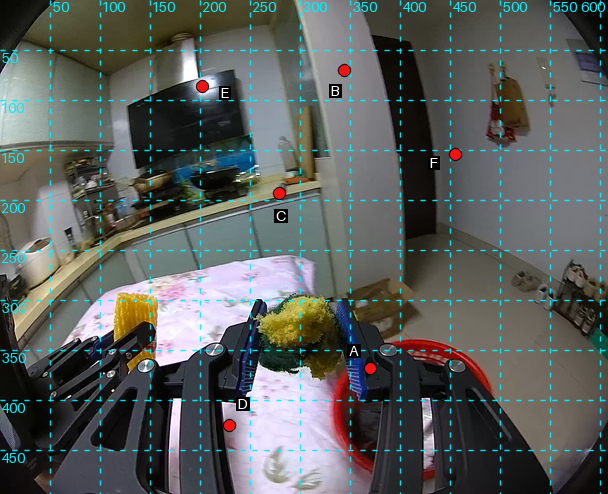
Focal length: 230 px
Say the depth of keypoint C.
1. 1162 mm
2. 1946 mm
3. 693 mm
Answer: 1
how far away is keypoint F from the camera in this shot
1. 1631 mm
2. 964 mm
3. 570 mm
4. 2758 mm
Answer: 1
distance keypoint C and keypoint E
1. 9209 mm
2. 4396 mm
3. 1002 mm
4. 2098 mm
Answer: 3
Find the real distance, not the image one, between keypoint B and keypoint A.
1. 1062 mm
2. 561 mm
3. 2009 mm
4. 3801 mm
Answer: 1
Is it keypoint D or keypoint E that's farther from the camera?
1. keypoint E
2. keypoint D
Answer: 1
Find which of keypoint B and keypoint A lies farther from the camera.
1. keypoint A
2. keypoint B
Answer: 2
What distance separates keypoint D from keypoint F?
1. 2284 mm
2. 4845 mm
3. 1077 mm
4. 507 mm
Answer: 1
